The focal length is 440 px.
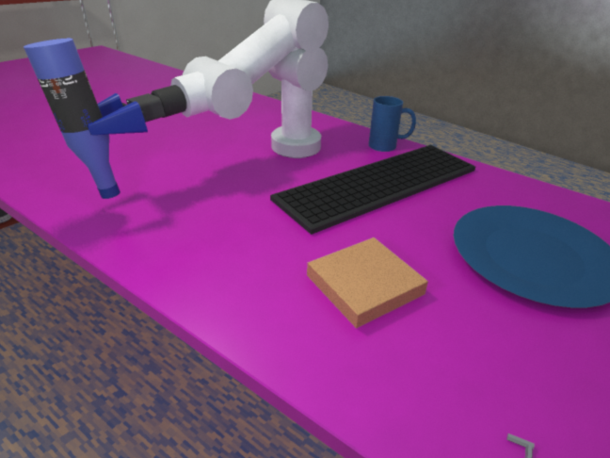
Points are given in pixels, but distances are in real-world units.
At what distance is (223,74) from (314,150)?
0.30 meters

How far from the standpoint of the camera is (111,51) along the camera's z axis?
1630mm

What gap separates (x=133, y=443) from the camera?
117.7cm

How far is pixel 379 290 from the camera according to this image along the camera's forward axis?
579 millimetres

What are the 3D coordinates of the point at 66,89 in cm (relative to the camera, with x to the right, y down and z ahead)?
(-32.3, -18.9, 61.3)

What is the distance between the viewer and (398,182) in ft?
2.77

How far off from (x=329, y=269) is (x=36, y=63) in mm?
474

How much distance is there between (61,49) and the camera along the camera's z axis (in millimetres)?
593

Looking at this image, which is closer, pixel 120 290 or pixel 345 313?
pixel 345 313

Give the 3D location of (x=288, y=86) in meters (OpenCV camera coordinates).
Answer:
(-0.032, -0.290, 0.892)

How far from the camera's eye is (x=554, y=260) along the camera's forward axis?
2.211 ft

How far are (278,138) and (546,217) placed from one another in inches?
21.92

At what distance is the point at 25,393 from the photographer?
1.30m

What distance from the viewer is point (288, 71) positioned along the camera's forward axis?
85.8 cm

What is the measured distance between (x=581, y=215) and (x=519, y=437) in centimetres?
52.7

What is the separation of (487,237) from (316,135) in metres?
0.44

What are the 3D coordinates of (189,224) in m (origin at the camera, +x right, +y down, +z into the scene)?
(-0.191, -0.007, 0.740)

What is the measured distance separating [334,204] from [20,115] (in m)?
0.85

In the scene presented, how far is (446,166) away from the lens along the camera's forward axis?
2.978 ft
